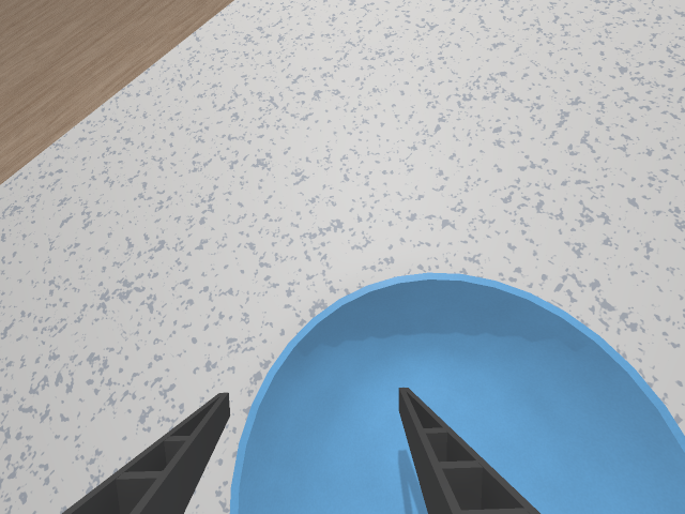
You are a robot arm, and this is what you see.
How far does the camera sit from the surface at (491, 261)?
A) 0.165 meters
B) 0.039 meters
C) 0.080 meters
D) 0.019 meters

A

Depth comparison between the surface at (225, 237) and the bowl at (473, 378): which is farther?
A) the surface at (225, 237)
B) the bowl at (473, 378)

A

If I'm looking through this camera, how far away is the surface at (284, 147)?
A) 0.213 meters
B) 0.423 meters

A

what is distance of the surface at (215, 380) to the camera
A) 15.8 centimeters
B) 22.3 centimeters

A

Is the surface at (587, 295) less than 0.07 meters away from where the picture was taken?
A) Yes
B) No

B

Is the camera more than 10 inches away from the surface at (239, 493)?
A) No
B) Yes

A

